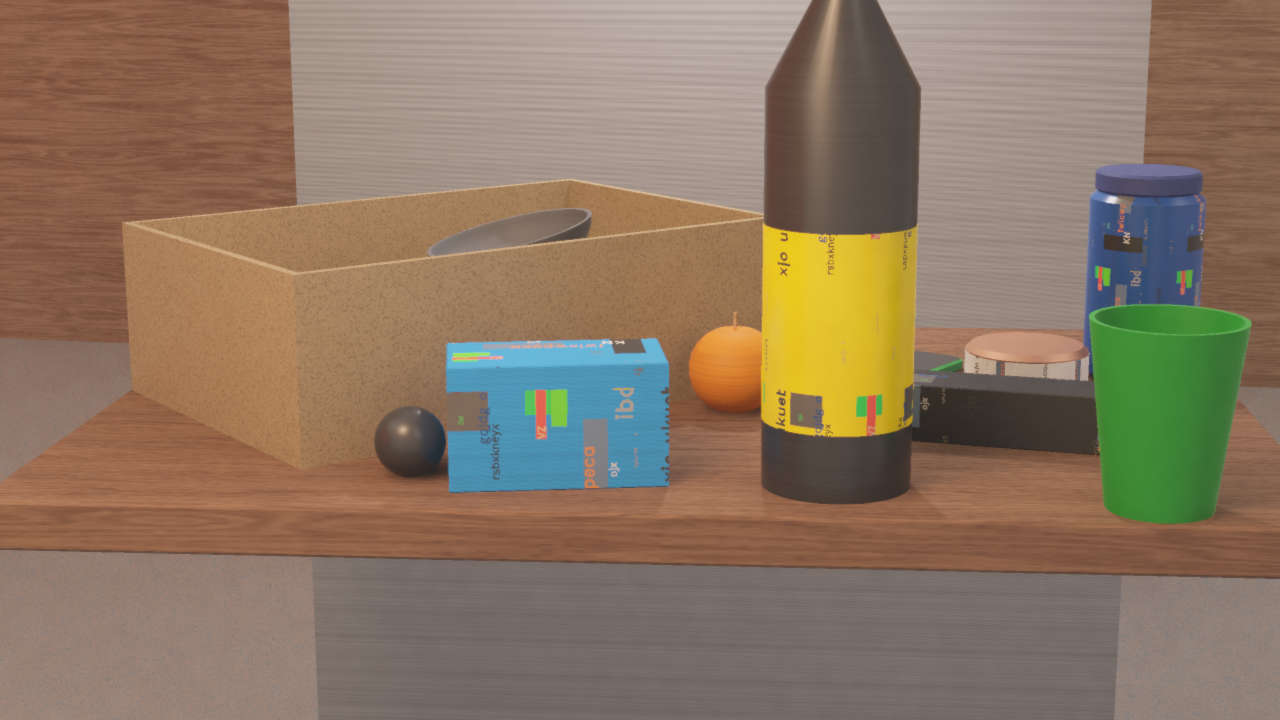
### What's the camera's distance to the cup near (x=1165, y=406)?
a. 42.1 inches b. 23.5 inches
a

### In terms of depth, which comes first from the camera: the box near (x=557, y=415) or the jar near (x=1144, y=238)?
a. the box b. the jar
a

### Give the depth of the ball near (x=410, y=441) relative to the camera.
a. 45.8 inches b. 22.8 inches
a

